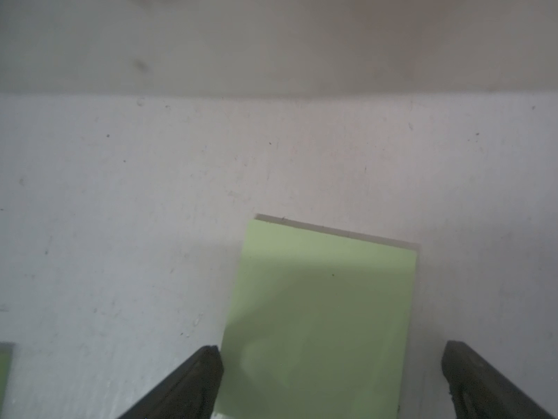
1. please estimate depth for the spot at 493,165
roughly 0.095 m
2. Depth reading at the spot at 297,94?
roughly 0.119 m
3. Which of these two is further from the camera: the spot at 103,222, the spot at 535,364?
the spot at 103,222
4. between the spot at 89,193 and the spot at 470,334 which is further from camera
the spot at 89,193
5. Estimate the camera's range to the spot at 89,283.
roughly 0.123 m
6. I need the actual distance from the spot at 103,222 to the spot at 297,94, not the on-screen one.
roughly 0.111 m
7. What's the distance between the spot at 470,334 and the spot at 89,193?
roughly 0.186 m
